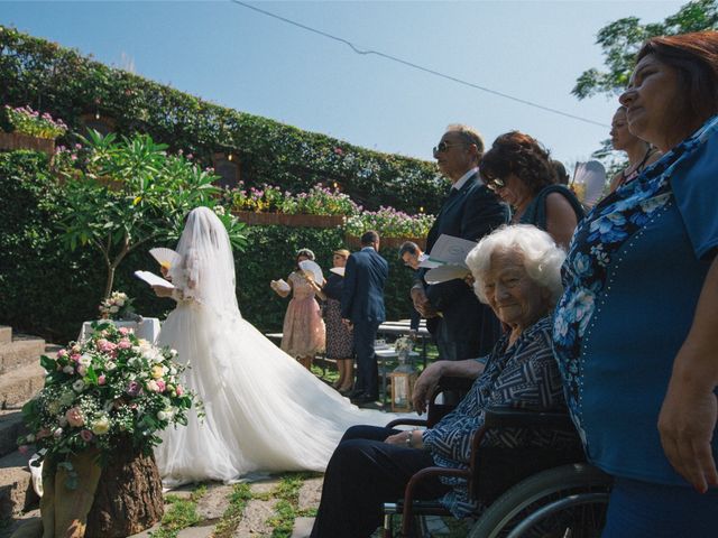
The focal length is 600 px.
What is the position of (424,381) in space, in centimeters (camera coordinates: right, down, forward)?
(29, 50, 267)

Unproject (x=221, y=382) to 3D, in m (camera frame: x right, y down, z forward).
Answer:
(-1.05, 0.87, 4.55)

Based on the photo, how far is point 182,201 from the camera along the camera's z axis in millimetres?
8664

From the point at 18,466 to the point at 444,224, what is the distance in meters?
3.23

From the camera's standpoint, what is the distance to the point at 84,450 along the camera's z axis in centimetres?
317

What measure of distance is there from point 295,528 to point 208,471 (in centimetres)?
108

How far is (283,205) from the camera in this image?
38.0 ft

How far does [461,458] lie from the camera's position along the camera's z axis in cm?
206

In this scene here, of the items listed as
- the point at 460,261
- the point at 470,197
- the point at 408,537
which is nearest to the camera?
the point at 408,537

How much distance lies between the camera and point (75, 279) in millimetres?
8781

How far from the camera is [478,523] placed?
169 centimetres

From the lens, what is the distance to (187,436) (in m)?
4.29

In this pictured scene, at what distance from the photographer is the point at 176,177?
875 centimetres

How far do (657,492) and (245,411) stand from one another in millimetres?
3561

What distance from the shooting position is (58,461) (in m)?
3.12

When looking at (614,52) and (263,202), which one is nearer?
(263,202)

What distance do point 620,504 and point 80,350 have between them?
290 cm

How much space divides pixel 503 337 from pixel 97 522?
93.6 inches

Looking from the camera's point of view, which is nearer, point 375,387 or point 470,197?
point 470,197

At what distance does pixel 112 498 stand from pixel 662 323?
3000 millimetres

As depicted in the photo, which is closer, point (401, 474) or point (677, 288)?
point (677, 288)

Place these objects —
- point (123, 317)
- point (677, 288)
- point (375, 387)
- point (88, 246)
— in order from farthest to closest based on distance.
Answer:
point (88, 246) > point (375, 387) > point (123, 317) > point (677, 288)

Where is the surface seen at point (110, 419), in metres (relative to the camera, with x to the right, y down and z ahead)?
(-1.31, 0.80, 3.16)
